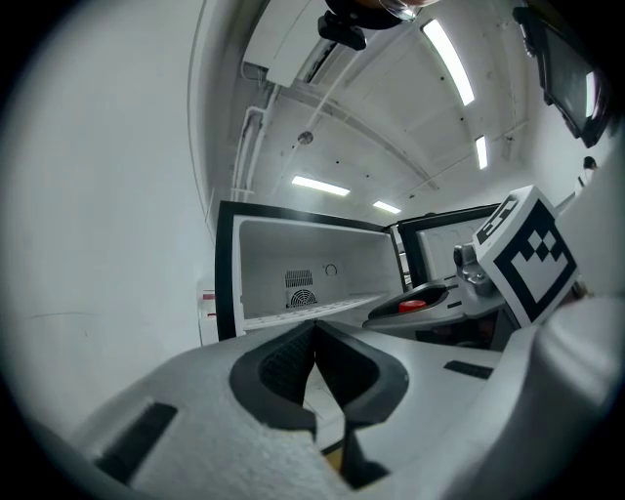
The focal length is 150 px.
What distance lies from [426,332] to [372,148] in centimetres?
337.1

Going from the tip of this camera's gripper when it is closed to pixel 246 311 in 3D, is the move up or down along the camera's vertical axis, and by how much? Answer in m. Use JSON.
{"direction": "down", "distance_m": 0.104}

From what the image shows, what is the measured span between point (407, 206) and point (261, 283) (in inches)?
219.06

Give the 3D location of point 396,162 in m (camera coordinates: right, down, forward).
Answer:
(1.897, -1.959, 2.806)

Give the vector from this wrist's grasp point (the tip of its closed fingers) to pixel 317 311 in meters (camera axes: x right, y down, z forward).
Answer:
(0.001, 0.066, 0.161)

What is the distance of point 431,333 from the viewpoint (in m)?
0.085

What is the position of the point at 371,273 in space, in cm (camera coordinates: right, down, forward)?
(17.3, 7.5, 41.8)

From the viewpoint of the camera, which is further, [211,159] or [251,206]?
[211,159]

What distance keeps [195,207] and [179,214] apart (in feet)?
1.848

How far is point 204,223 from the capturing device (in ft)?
6.052

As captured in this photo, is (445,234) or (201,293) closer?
(445,234)

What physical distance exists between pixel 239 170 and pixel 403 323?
2.463 m

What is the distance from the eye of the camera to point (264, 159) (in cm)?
256.3

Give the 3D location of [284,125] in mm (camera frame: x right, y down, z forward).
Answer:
(-456, -1977, 1935)

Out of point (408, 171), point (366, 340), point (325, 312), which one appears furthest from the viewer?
point (408, 171)

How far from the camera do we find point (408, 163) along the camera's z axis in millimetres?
2804

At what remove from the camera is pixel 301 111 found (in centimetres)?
173.3

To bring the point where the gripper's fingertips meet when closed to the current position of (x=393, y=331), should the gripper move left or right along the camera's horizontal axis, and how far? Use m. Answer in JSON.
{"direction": "right", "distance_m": 0.061}

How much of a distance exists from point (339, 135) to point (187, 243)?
2780mm

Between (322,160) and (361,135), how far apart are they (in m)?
0.938

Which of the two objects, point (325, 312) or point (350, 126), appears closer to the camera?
point (325, 312)

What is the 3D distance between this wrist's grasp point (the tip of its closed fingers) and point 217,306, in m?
0.129

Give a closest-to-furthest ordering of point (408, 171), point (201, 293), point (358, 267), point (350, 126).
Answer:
1. point (358, 267)
2. point (201, 293)
3. point (350, 126)
4. point (408, 171)

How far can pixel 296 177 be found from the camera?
2347 millimetres

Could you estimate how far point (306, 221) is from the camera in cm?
24.8

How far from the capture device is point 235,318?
0.157 metres

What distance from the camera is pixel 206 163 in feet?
4.793
